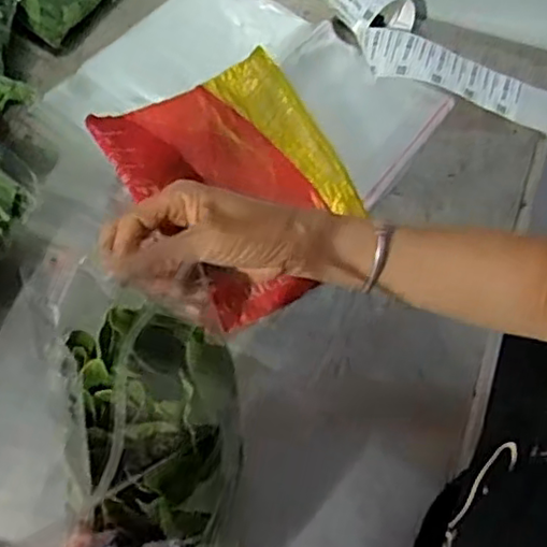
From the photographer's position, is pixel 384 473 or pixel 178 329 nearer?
pixel 178 329

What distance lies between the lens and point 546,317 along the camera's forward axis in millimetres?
489

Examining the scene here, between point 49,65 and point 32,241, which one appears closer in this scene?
point 32,241

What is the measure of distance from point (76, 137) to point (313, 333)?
1.218 ft

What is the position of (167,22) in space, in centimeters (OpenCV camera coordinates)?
(-13.8, -32.7, 90.8)

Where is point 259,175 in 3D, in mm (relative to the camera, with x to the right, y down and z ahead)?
(-16, -110, 789)

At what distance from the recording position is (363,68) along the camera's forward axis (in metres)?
0.855

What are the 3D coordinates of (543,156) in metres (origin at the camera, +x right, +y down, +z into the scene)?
(0.318, -0.138, 0.821)

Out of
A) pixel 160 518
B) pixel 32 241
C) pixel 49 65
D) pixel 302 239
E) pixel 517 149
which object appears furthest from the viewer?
pixel 49 65

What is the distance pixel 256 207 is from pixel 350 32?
21.05 inches

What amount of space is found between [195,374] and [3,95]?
0.468 m

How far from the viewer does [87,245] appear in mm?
761

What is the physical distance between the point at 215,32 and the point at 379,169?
283mm

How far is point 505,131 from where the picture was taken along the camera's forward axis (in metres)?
0.821

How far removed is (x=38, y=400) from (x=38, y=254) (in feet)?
0.529

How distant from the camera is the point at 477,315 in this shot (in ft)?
1.642

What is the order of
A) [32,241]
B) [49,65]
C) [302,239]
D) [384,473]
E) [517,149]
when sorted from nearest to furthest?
[302,239], [384,473], [32,241], [517,149], [49,65]

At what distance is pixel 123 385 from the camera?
1.479ft

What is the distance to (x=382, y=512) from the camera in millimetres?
637

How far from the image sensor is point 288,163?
0.783 metres

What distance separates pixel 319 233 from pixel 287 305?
10.18 inches

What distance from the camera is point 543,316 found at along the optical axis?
0.490m

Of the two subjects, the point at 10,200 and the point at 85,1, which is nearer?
the point at 10,200
